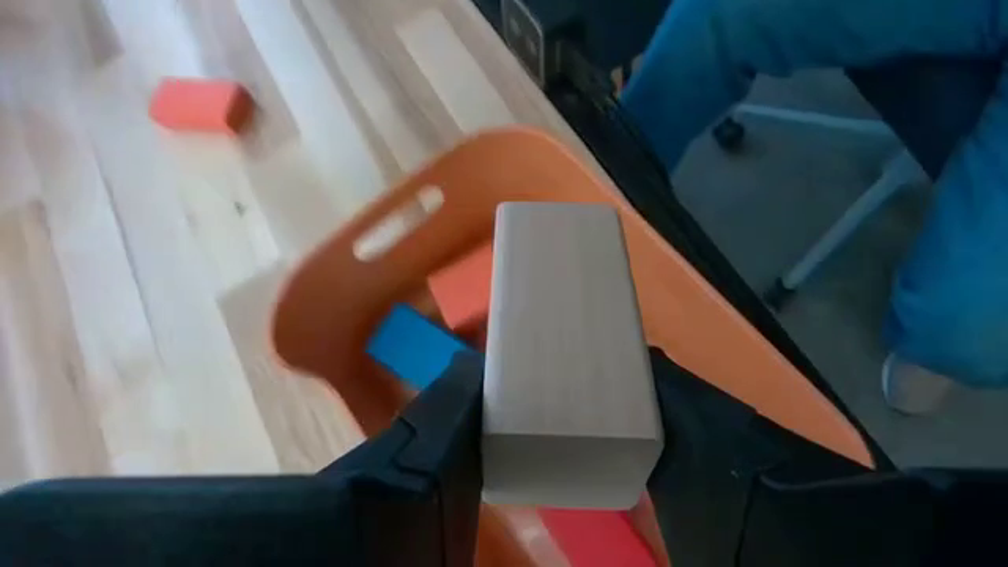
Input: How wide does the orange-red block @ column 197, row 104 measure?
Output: 0.034 m
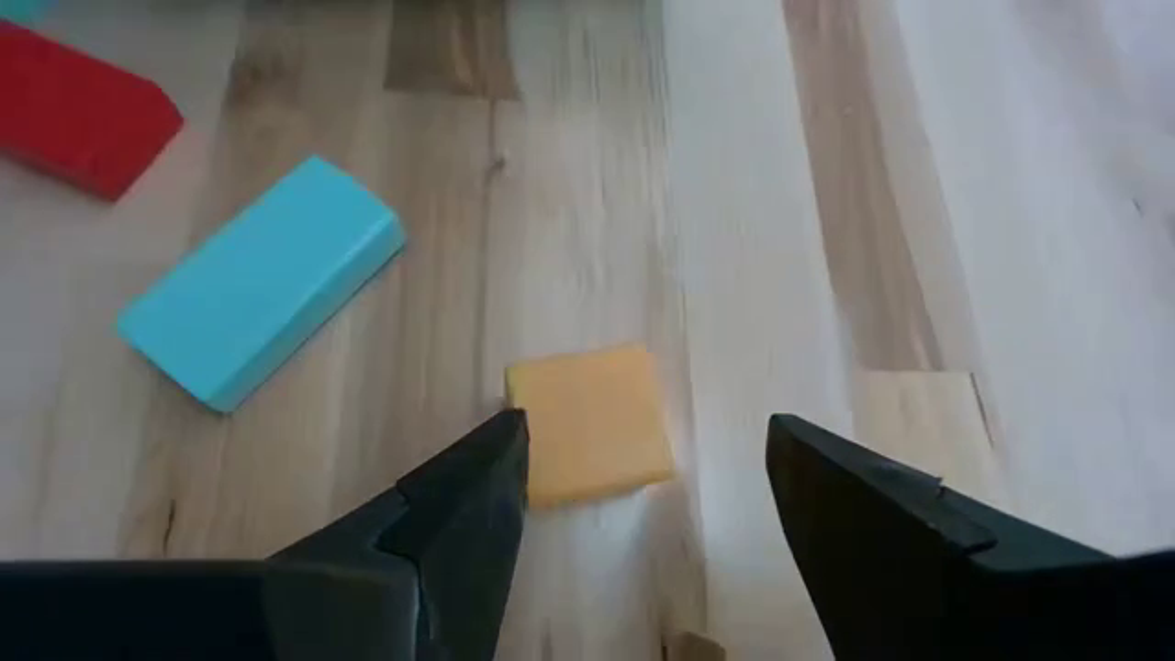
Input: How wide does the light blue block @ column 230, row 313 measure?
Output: 0.031 m
